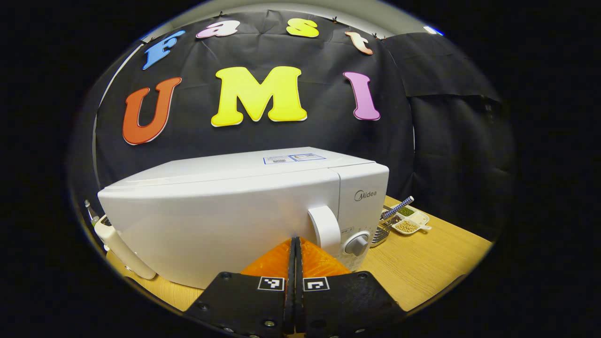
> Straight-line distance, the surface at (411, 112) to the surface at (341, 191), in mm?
871 mm.
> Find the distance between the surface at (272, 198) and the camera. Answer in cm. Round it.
12 cm.
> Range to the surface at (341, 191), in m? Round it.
0.14 m.
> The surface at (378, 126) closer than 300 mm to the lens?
Nope.
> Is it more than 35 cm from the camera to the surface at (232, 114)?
Yep.
